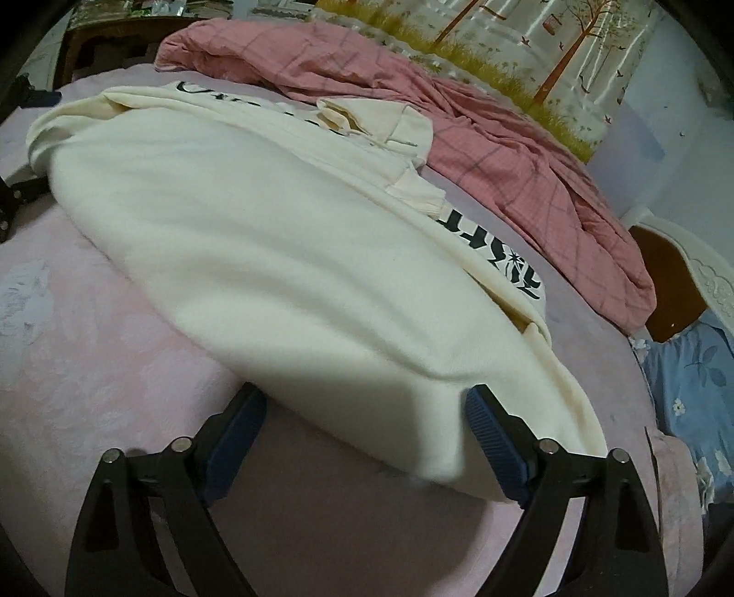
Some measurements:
the point at column 608, row 340 range from camera ... 43 centimeters
the point at column 240, row 323 depth ... 11 centimeters
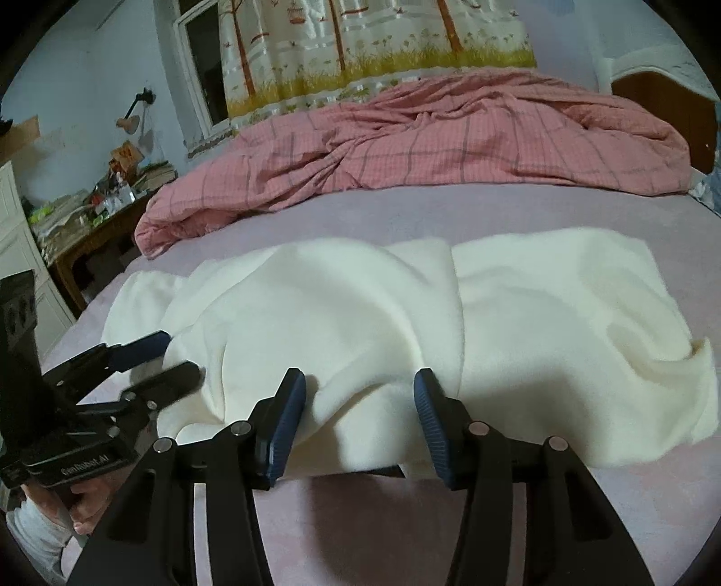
the point at column 144, row 412 range from camera ... 11 centimeters
the point at column 583, row 203 depth ... 32 centimeters
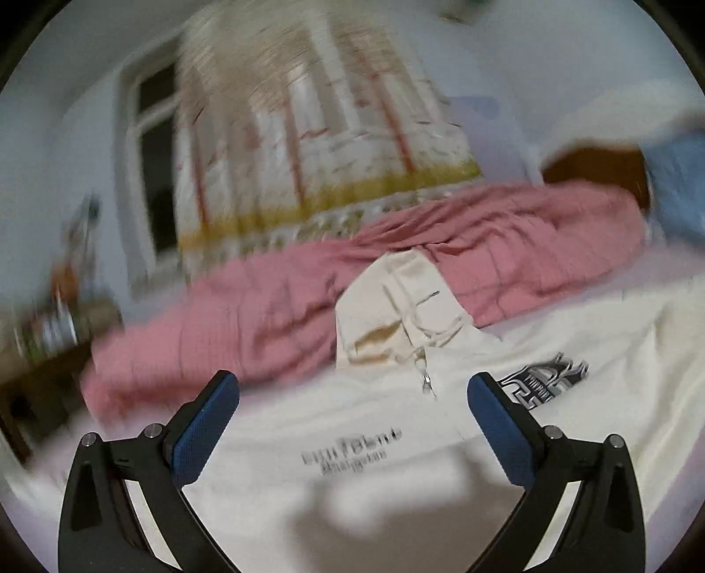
the point at column 565, row 254 range from camera ... 46 centimeters
the point at column 320, row 265 depth ... 63 centimeters
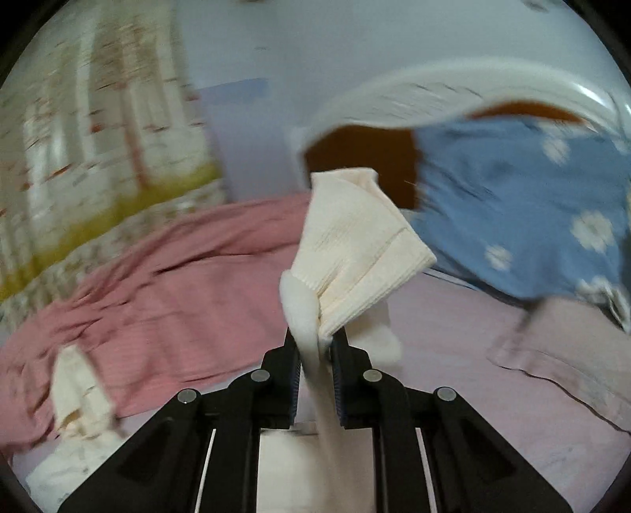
the point at column 446, row 215 range from camera ... 48 centimeters
the point at column 341, row 445 depth ... 11 centimeters
